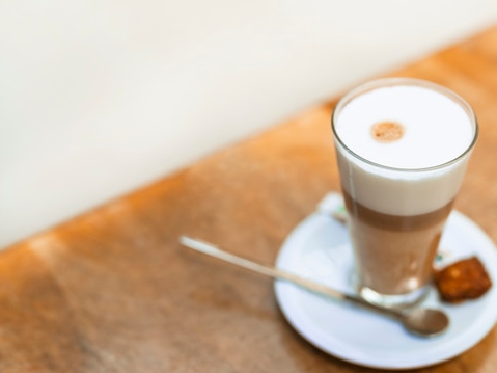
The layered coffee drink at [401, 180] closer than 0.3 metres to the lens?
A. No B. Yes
A. No

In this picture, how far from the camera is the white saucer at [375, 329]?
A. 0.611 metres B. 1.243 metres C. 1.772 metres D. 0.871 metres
A. 0.611 metres

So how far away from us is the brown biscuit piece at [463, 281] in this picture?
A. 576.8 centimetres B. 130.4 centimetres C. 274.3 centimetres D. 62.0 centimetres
D. 62.0 centimetres

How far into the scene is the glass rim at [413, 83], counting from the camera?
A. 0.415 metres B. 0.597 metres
B. 0.597 metres

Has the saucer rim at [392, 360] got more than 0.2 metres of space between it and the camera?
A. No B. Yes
B. Yes

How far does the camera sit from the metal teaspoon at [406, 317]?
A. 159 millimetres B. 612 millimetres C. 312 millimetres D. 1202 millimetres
B. 612 millimetres

